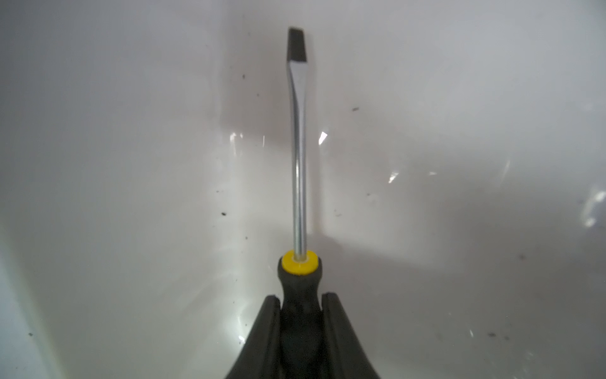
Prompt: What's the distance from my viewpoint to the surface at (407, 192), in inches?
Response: Roughly 3.7 inches.

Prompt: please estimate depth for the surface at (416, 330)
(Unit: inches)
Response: Roughly 4.2 inches.

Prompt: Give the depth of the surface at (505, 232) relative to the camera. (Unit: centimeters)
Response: Roughly 9.0 centimeters.

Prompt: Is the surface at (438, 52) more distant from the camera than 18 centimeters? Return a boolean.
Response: False

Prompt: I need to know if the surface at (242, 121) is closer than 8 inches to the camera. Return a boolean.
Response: True

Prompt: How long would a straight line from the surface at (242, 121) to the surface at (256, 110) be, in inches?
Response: Roughly 0.3 inches.

